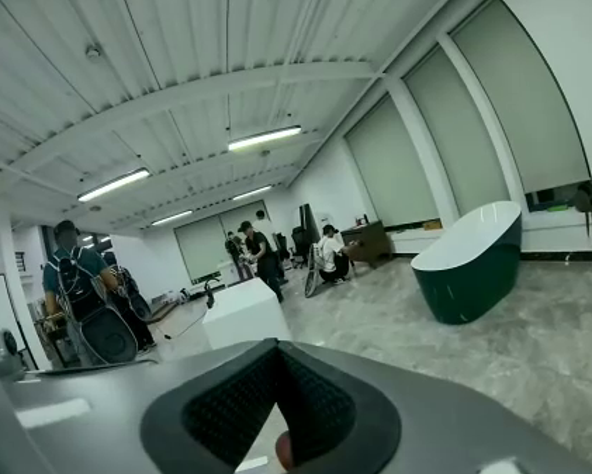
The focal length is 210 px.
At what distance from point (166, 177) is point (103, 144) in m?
1.342

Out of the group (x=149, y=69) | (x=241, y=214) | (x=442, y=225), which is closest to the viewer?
(x=149, y=69)

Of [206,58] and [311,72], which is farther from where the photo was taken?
[311,72]

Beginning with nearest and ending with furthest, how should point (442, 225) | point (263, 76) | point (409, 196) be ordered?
point (263, 76) < point (442, 225) < point (409, 196)

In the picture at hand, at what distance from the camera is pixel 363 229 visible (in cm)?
293.8

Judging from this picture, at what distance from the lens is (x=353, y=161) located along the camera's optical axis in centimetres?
355.6

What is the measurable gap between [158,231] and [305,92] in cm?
380.8

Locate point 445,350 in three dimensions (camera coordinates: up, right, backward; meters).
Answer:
(-0.585, 0.779, -0.912)

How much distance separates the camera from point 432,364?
87.5cm

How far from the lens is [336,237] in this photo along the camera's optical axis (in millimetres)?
2902

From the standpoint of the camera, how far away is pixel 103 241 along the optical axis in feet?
12.185

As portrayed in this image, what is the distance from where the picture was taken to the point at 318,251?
8.868ft

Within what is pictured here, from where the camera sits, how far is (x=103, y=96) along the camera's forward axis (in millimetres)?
1543

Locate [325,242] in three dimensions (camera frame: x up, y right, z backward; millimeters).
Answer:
(-72, 383, -2740)

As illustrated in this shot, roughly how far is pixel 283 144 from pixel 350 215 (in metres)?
1.878

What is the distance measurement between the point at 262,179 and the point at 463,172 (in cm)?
354.4

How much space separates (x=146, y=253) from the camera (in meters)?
3.833

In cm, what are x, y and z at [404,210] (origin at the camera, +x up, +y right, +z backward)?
(40.7, 166.1, -308.8)

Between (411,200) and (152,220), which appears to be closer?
(411,200)

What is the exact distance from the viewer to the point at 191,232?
4034 millimetres

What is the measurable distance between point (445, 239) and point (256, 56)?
100.60 inches

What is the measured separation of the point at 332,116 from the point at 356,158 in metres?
0.865

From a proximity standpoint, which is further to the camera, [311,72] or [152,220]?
[152,220]
